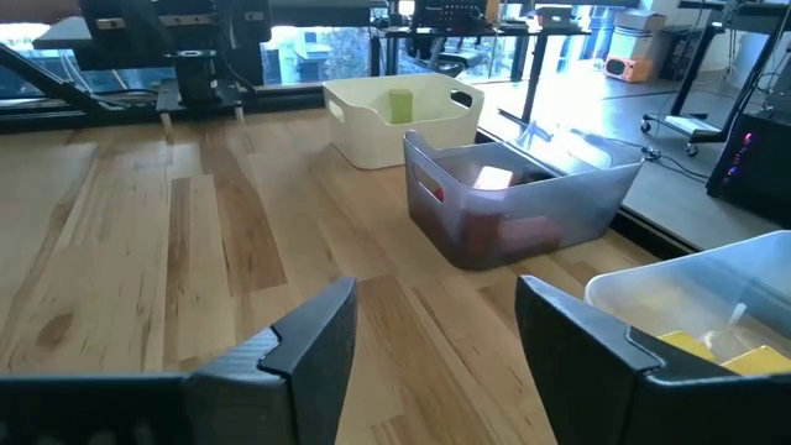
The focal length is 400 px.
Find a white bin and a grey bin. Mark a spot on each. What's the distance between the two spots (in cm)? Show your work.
White bin: pixel (363, 134), depth ≈ 47.9 cm
Grey bin: pixel (490, 228), depth ≈ 31.5 cm
Offset in the image plane ≈ 15.9 cm
Depth offset = 47.9 − 31.5 = 16.4 cm
Distance = √(offset in the image plane² + depth offset²) = √(15.9² + 16.4²) = 22.8 cm
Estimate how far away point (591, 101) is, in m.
4.072
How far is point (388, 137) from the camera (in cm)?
49.1
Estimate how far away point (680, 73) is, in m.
4.308
